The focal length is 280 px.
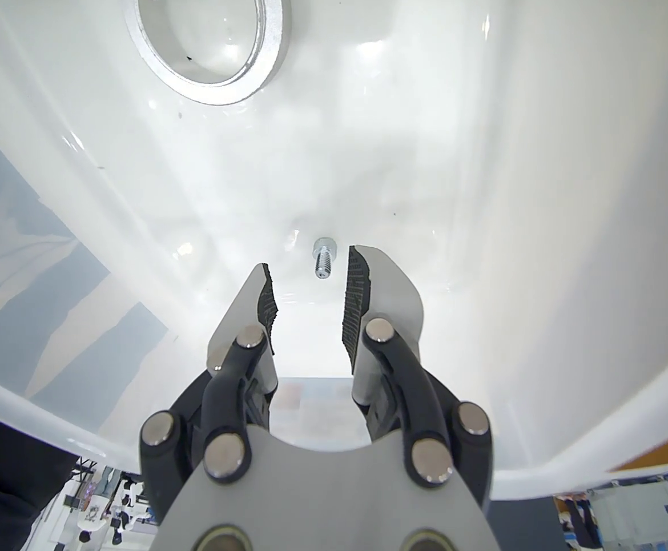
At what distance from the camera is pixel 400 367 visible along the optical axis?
0.253ft

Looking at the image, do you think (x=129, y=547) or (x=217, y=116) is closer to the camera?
(x=217, y=116)

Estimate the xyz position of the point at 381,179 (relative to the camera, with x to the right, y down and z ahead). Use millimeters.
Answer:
(20, -43, 122)

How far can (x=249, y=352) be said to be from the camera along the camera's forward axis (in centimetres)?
8.3

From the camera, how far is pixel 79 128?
0.112 meters

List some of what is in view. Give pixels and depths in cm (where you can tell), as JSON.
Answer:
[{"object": "silver ring", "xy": [230, 92]}, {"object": "small bolt", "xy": [323, 256], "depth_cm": 14.2}]

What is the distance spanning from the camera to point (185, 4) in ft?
0.269

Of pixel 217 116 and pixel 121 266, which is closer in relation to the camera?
pixel 217 116

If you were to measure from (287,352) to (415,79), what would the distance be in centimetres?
20.8

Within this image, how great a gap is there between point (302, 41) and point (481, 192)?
0.307 ft

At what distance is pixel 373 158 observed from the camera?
115mm

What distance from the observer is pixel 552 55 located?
0.279 ft

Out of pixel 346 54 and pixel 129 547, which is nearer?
pixel 346 54

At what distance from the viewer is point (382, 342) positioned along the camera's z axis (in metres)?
0.083

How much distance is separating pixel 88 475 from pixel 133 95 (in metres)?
6.219

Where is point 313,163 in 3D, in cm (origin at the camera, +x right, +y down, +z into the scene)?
(-1.0, -4.9, 11.9)

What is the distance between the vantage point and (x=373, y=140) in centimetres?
11.0

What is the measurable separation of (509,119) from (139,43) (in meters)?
0.132
